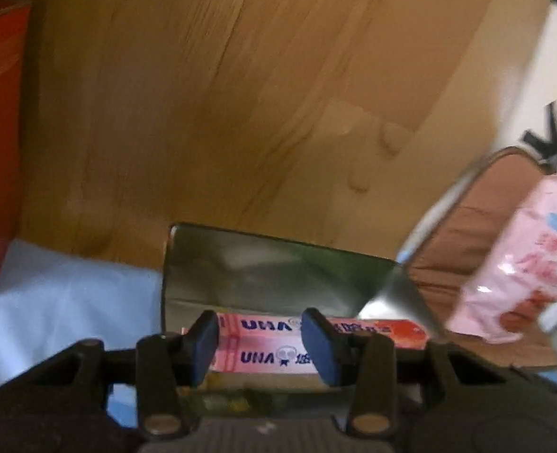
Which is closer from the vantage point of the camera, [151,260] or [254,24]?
[254,24]

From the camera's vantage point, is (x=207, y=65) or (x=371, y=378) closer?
(x=371, y=378)

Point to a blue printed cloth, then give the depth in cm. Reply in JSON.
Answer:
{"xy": [68, 313], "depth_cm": 21.9}

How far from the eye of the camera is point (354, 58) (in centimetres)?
24.0

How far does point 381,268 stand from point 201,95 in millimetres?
206

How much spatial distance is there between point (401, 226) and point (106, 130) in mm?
317

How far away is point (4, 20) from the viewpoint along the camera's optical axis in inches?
5.17

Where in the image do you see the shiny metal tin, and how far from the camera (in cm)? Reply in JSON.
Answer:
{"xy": [258, 271], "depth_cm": 26.4}

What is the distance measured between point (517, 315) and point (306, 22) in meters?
0.41

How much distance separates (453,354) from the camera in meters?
0.08

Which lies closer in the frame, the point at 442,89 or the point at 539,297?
the point at 442,89

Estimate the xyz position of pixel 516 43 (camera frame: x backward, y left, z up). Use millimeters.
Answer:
(-236, -218, 168)

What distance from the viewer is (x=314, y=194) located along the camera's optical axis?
0.33 metres

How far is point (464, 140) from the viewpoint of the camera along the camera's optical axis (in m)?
0.30

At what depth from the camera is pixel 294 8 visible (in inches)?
8.30

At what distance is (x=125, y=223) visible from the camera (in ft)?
0.98

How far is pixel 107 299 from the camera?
24.6 cm

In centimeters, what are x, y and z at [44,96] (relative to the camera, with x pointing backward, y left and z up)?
(-21.4, 17.8, 10.1)

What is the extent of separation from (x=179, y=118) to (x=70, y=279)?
15.4cm
